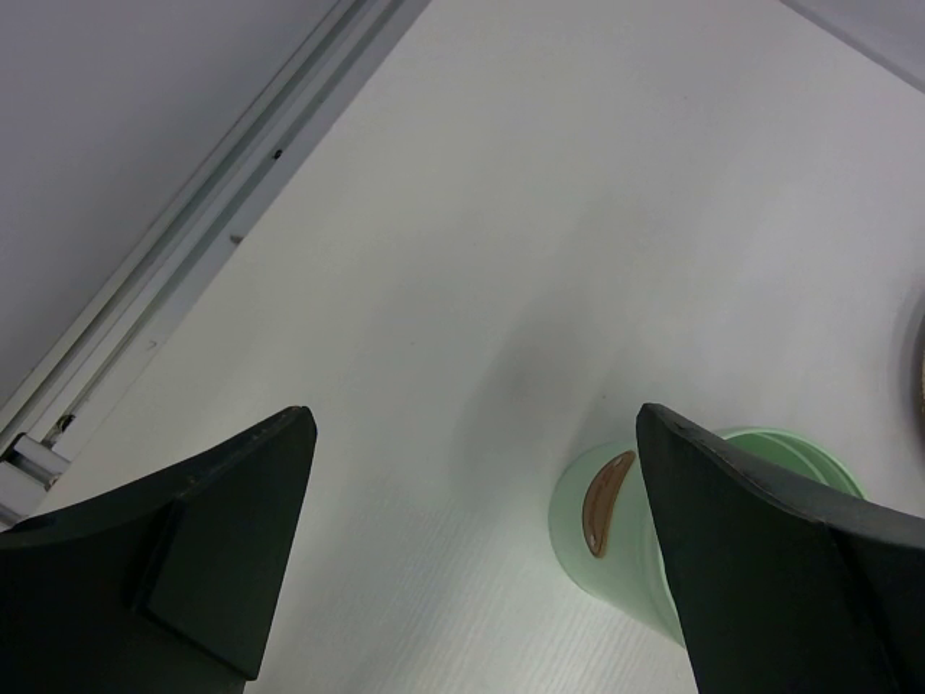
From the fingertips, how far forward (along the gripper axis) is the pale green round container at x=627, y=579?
0.2 in
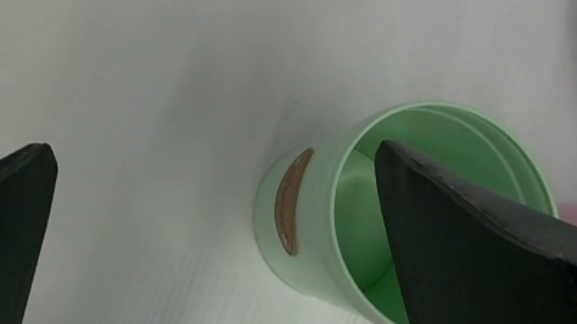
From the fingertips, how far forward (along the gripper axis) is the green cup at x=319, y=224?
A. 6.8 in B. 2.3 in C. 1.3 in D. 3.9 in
C. 1.3 in
